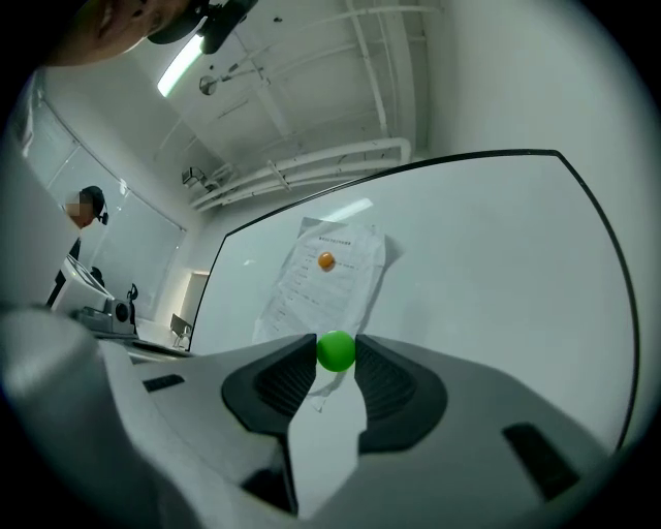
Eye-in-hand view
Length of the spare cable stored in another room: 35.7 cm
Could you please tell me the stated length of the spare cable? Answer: 35.7 cm
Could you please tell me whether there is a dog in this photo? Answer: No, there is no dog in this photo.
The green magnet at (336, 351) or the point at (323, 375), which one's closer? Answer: The green magnet at (336, 351).
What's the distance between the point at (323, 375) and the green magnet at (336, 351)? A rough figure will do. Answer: Around 13cm.
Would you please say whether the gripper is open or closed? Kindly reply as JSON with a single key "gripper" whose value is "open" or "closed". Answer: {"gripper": "open"}
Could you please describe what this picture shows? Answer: A wide-angle view shows a gripper with dark jaws around a round green object in front of a whiteboard, where a sheet of paper hangs beneath a round orange object, with people and exposed ceiling pipes also in view.
